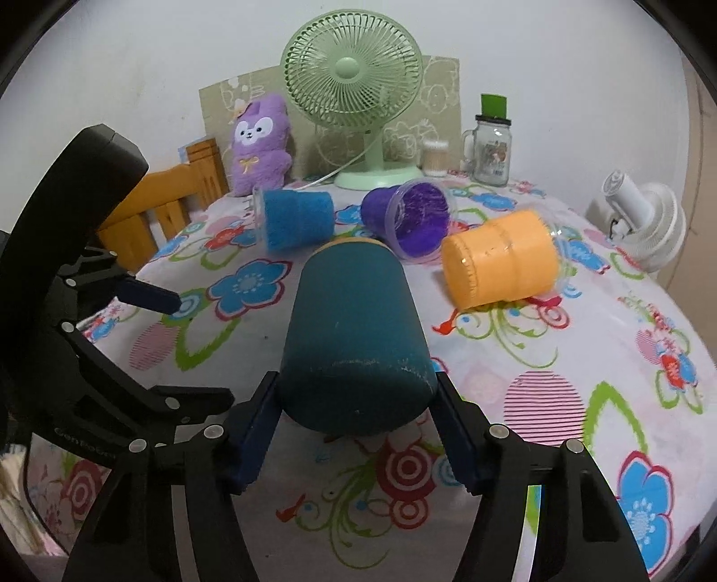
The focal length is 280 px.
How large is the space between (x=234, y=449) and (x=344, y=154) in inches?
24.62

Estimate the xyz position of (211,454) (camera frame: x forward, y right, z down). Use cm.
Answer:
(6.1, -4.1, 4.1)

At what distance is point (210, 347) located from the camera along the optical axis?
0.607 feet

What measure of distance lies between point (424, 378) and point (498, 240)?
0.117 m

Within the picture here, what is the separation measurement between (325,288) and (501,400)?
113mm

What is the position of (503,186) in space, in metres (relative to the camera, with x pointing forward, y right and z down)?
(0.454, 0.291, -0.237)

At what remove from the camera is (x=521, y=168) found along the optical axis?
1.788 ft

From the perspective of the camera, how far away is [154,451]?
61 millimetres

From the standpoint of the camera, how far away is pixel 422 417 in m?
0.132

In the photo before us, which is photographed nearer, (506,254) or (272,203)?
(506,254)

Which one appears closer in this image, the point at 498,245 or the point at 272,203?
the point at 498,245

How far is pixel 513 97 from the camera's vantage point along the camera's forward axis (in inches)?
16.91

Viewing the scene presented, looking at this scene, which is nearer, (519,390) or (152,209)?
(519,390)

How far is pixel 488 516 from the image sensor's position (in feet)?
0.140

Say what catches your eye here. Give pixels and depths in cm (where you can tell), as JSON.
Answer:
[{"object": "wooden chair", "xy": [157, 211], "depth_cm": 58.2}, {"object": "purple cup", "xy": [412, 220], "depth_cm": 26.3}, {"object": "blue cup", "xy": [296, 220], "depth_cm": 25.4}, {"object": "glass jar", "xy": [491, 150]}, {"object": "orange cup", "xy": [502, 264], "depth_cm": 15.8}, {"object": "purple plush", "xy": [260, 143], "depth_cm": 45.3}]

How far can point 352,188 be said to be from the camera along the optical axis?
1.498 ft

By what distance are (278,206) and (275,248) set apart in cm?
4.3

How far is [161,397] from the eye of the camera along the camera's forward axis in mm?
95
